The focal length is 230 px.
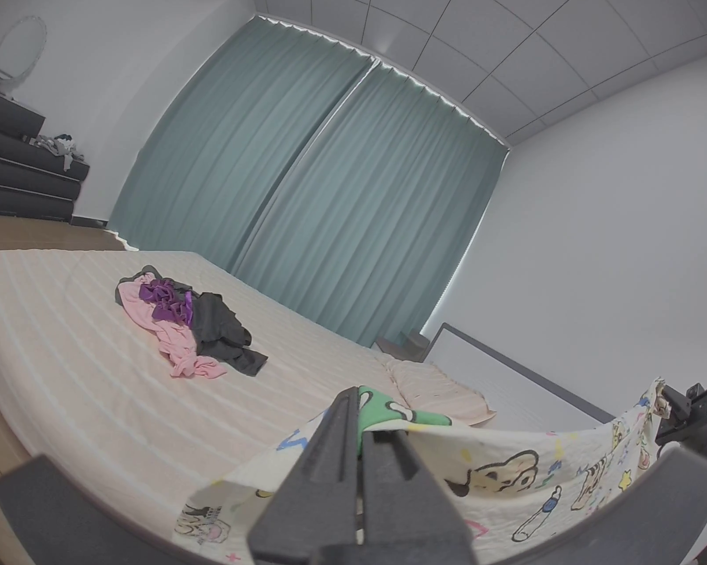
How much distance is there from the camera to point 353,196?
1870 millimetres

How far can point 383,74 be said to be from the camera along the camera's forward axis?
1754 mm

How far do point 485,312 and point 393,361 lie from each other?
0.700 meters

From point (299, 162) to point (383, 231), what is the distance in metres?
0.935

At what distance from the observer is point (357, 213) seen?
1.891m

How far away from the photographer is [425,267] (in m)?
2.025

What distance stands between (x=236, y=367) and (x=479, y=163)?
2574 millimetres

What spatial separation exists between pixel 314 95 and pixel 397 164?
1.021 meters

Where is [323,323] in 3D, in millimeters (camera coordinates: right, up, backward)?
(-257, -353, -1963)

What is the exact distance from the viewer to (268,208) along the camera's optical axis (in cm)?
177.6

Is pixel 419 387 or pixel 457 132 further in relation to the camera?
pixel 457 132

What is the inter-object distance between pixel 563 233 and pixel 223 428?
1751mm

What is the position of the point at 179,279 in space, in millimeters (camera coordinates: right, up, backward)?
(-851, 8, -959)

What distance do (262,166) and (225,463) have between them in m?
2.026

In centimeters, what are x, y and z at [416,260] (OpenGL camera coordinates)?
(57.0, 19.6, -200.5)

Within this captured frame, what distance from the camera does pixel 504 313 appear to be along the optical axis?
4.063 ft

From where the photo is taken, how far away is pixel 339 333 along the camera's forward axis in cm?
198.9

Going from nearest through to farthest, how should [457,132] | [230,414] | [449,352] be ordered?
[230,414] < [449,352] < [457,132]

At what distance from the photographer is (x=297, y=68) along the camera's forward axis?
5.420ft

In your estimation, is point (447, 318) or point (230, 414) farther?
point (447, 318)

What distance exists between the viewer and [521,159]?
1.713 meters

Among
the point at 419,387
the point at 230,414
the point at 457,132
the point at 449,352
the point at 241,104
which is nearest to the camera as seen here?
the point at 230,414
